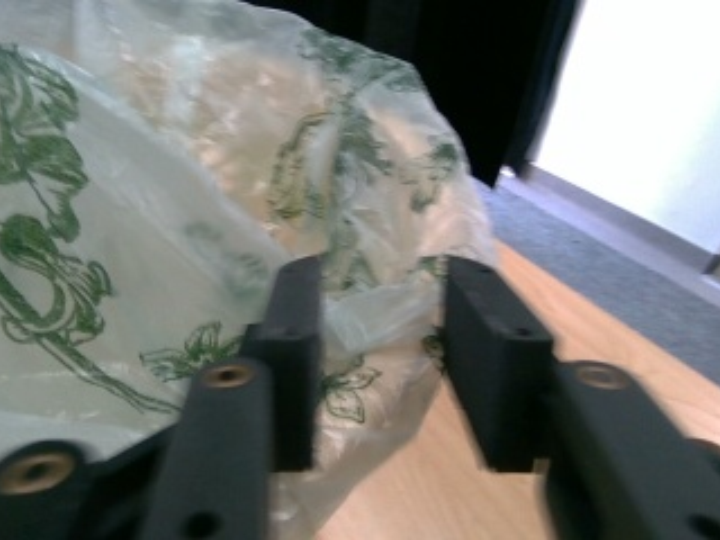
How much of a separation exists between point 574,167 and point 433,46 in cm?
71.2

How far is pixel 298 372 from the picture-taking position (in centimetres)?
7.2

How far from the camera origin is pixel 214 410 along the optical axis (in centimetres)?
6.0

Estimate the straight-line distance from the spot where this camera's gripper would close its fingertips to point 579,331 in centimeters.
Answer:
42.3

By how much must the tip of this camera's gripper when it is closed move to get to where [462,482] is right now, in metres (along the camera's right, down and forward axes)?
(0.069, 0.147, 0.241)

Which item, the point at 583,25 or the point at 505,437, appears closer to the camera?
the point at 505,437

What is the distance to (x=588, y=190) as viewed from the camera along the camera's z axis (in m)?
1.723

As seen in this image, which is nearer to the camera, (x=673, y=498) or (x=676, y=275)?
(x=673, y=498)

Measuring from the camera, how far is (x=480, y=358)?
78 millimetres

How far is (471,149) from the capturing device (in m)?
1.496

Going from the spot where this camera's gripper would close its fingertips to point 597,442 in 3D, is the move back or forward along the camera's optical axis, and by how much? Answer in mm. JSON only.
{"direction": "back", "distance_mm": 56}

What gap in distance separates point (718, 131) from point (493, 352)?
5.501ft

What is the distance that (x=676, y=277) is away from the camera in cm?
156.2

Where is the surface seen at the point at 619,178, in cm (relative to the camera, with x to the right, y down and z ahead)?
(84.9, -29.9, 162.8)

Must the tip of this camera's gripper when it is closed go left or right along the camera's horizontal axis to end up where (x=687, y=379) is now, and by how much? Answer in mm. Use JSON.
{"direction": "right", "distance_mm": 285}

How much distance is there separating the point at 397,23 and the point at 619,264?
1022 millimetres

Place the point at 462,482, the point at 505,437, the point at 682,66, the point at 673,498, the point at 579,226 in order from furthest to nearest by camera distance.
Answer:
the point at 579,226 > the point at 682,66 > the point at 462,482 > the point at 505,437 > the point at 673,498

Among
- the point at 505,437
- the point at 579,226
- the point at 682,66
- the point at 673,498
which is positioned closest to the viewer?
the point at 673,498

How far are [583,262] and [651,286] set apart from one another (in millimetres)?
203

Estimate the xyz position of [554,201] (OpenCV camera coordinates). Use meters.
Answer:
(0.718, -0.254, 1.837)

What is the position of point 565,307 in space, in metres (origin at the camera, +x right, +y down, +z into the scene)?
(0.208, 0.038, 0.504)

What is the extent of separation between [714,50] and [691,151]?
274 mm

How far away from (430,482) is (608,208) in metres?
1.607

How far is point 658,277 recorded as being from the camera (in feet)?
5.129

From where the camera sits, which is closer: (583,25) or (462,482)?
(462,482)

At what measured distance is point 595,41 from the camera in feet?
4.890

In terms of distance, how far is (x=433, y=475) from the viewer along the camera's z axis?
356 mm
